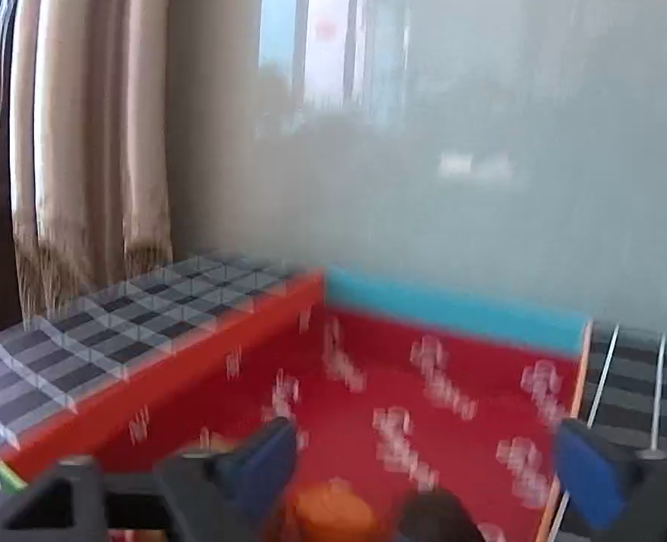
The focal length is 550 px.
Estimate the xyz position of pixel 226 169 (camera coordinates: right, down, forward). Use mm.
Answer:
(-126, -118, 637)

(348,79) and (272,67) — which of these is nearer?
(348,79)

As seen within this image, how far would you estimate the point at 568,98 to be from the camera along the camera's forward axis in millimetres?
422

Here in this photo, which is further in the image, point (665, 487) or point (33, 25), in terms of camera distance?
point (33, 25)

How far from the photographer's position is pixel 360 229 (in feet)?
1.831

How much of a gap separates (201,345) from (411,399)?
125mm

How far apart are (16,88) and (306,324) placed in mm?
494

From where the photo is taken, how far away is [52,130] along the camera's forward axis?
558 millimetres

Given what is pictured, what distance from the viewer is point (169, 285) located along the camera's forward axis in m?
0.491

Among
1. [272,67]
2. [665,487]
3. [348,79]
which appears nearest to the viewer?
[665,487]

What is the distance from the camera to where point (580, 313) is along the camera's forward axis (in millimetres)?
455

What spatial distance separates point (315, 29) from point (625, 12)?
0.302 metres

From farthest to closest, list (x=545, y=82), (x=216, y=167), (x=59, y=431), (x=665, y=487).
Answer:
(x=216, y=167)
(x=545, y=82)
(x=59, y=431)
(x=665, y=487)

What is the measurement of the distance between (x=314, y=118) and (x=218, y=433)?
0.375m

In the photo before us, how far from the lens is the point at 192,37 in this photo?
0.627 metres

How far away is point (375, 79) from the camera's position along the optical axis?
1.685 feet

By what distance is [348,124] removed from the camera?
1.769 ft

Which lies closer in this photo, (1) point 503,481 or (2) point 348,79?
(1) point 503,481

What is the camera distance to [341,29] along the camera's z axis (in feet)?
1.709

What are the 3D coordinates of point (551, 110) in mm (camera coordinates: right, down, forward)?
(180, -138, 432)

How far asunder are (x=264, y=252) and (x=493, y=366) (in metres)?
0.373

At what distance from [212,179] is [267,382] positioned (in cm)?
40.0

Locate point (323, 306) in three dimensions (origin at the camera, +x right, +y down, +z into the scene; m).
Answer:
(-0.007, 0.023, 0.352)
